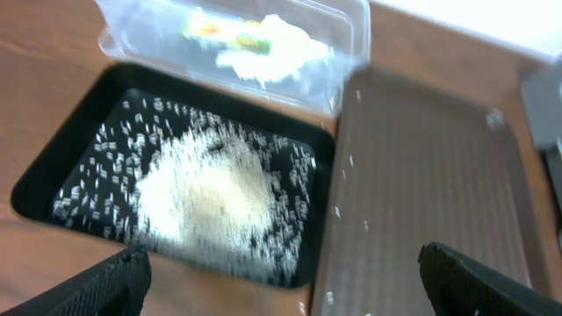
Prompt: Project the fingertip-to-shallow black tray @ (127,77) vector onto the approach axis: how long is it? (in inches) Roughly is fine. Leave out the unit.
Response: 10

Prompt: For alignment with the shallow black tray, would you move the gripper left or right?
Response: left

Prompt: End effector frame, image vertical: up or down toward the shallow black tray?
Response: up

